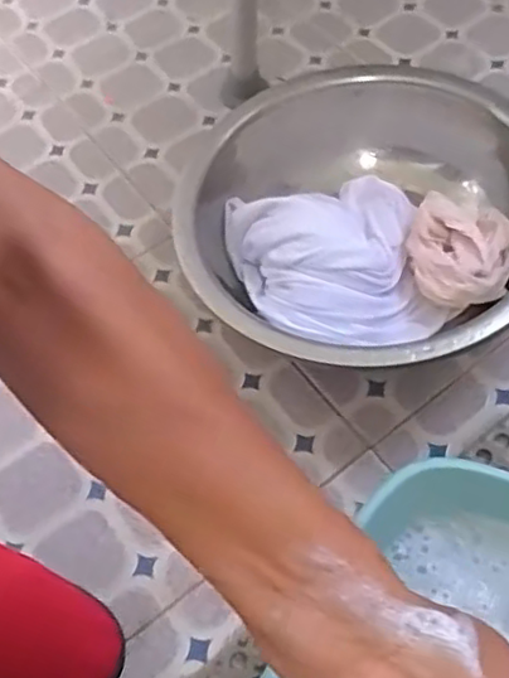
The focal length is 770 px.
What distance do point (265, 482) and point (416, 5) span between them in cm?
77.5

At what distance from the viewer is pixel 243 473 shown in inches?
13.03

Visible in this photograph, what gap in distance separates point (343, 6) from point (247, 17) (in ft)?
0.594

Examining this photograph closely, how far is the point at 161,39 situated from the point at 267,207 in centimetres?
38.9

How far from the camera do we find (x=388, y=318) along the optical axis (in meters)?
0.628

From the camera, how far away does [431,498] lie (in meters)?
0.485

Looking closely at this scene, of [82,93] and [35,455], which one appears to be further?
[82,93]

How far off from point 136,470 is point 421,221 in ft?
1.284

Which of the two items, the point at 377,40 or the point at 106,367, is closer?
the point at 106,367

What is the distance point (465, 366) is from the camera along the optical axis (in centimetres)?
63.0

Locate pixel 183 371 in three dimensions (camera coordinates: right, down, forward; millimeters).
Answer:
(-29, 12, 329)

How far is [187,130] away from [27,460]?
15.16 inches

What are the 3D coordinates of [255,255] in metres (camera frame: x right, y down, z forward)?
(0.002, -0.076, 0.673)

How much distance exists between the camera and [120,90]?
87.7 centimetres

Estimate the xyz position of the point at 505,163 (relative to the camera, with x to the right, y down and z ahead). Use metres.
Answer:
(0.236, -0.167, 0.691)

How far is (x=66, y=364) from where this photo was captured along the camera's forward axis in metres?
0.328

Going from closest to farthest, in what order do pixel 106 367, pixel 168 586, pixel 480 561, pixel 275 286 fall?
pixel 106 367, pixel 480 561, pixel 168 586, pixel 275 286

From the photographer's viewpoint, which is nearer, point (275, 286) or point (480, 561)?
point (480, 561)

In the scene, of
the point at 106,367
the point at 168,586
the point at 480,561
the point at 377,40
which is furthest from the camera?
the point at 377,40

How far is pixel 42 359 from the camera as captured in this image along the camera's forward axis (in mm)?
333

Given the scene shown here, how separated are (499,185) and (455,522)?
35.7 centimetres

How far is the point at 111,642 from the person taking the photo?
0.485 m

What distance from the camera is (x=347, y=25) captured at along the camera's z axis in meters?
0.892
